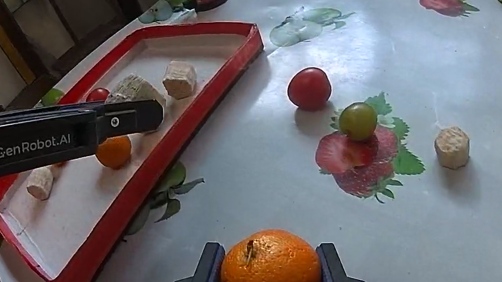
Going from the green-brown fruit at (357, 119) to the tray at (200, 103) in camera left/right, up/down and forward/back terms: 11.5 centimetres to the left, 2.0 centimetres up and 4.9 centimetres forward.
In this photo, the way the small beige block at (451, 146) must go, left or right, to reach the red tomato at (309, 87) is left.
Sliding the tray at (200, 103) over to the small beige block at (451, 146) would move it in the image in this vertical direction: down.
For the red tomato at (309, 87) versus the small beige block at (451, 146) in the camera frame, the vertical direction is up.
